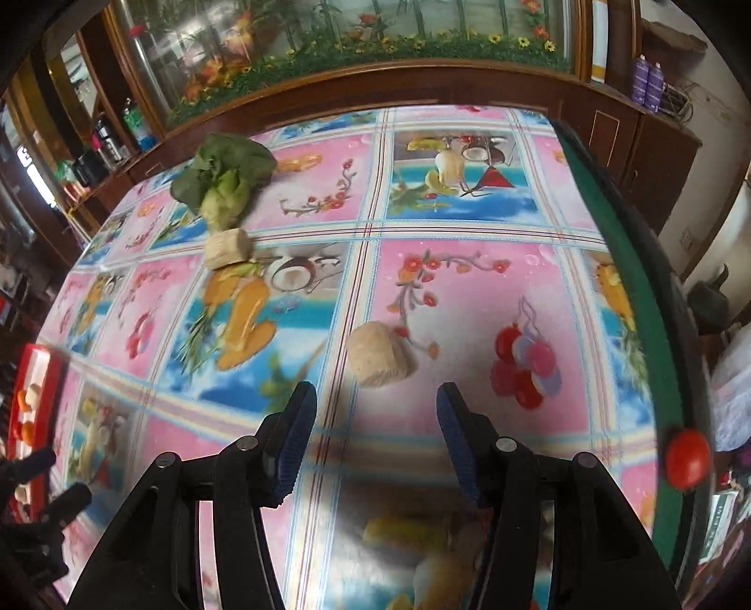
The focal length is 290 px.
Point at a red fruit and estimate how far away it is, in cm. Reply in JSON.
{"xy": [504, 341], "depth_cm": 14.0}
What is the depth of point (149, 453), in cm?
13.2
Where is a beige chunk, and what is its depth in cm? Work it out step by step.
Pixel: (376, 359)
Endpoints: (348, 367), (400, 343)
Apparent span = √((400 − 348)² + (367 − 343)²) = 57 px
True span ≈ 2.6 cm
Depth = focal length × true span / apparent span = 290 × 2.6 / 57 = 13.2 cm
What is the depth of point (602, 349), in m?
0.124
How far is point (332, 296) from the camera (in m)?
0.174
